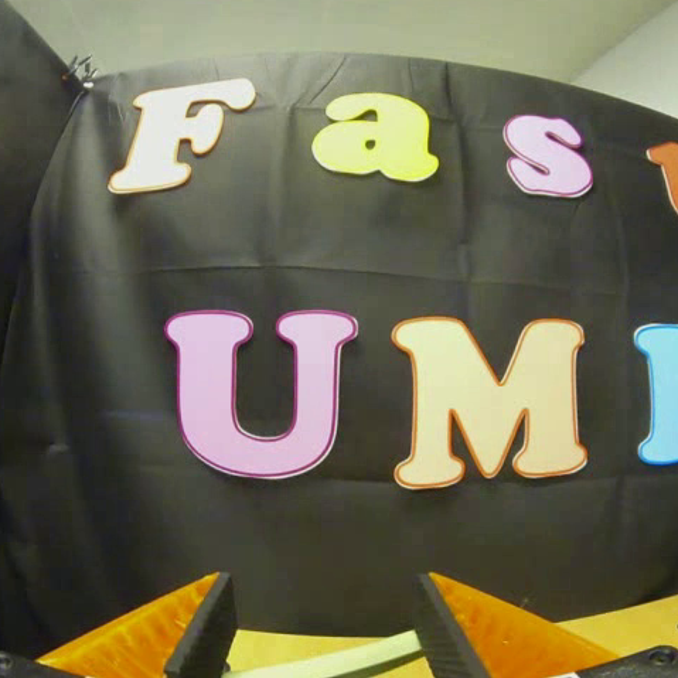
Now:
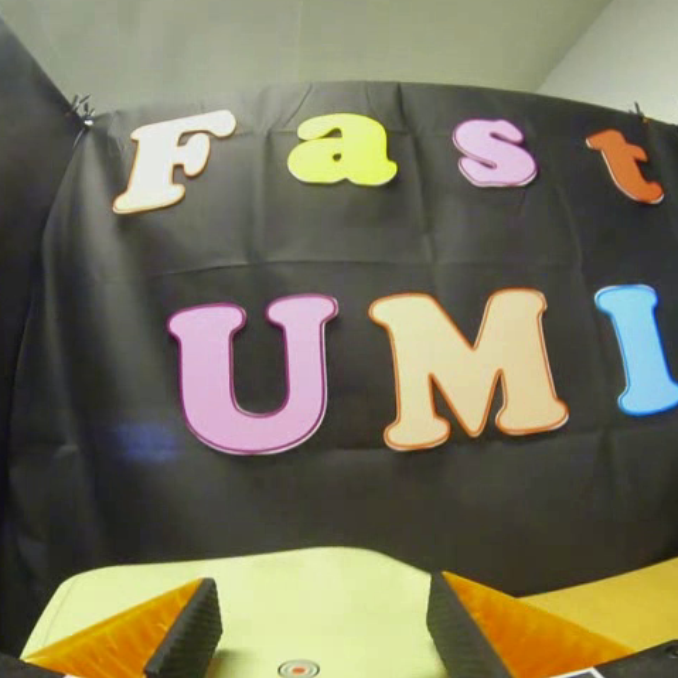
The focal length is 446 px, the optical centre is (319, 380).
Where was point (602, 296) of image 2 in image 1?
[641, 334]
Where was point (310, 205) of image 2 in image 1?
[335, 200]
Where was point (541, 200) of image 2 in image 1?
[593, 216]
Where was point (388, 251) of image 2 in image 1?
[419, 262]
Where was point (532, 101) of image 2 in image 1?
[592, 99]
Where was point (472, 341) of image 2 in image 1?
[499, 376]
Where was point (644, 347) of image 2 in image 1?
[674, 393]
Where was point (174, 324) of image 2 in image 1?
[173, 329]
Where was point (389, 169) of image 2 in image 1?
[429, 164]
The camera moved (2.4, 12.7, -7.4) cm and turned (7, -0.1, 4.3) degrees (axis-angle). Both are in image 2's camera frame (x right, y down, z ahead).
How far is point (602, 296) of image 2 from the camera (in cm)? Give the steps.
Match in image 1: (641, 334)
Lens distortion: too large to triangulate
Estimated depth ≈ 71.9 cm
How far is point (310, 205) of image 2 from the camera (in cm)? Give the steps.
Match in image 1: (335, 200)
Lens distortion: too large to triangulate
Estimated depth ≈ 79.5 cm
